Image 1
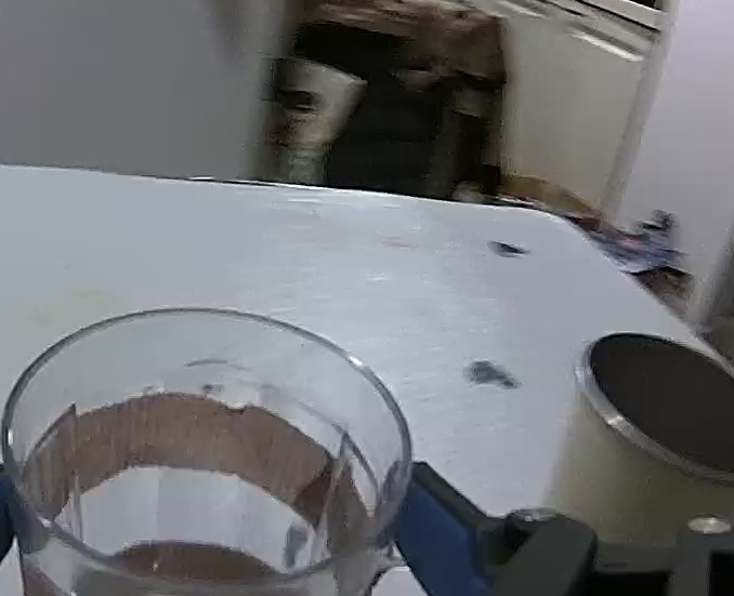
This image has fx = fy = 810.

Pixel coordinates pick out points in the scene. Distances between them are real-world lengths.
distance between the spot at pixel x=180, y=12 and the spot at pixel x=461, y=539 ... 110.7 cm
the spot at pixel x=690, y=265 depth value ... 173.6 cm
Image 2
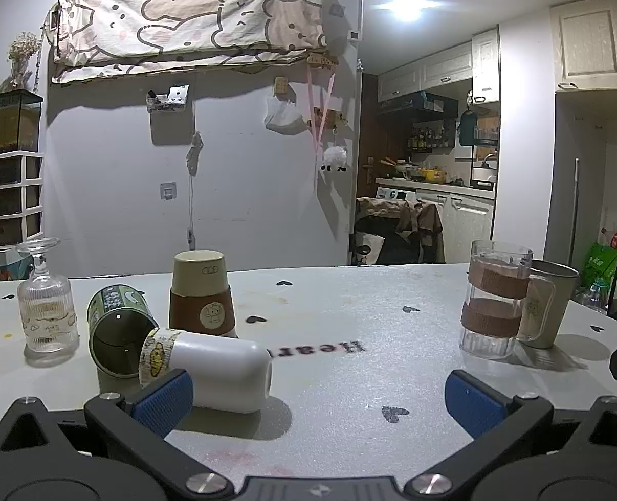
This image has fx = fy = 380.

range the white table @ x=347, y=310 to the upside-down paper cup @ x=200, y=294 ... 24.1 cm
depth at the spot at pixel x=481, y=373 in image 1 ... 44.2 cm
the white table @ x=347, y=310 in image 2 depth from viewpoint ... 55.1 cm
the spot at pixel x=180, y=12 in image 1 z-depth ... 108.3 cm
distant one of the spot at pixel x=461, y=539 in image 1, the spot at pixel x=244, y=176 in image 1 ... the spot at pixel x=244, y=176 in image 1
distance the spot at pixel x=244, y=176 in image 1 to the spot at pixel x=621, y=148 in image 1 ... 113.9 cm
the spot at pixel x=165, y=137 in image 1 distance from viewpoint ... 116.6 cm
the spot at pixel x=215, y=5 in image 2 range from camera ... 109.8 cm
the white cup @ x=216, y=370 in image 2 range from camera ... 27.4 cm
